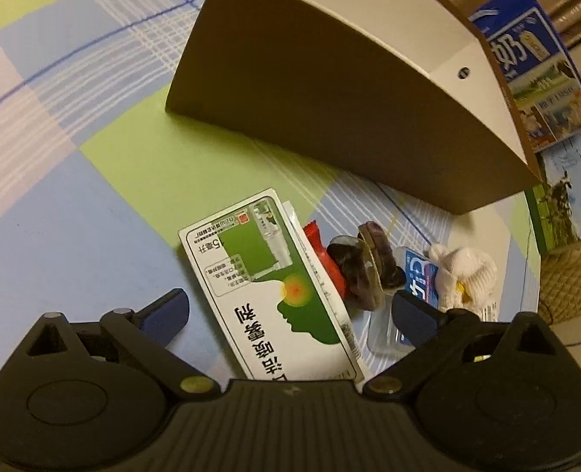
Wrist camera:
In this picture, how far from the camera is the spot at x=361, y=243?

0.203 m.

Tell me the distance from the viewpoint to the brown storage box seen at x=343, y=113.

0.197 m.

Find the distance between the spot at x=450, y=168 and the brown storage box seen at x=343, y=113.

0.118 m.

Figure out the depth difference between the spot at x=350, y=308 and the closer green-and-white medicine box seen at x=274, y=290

0.077 m.

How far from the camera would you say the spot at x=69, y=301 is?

0.139 m.

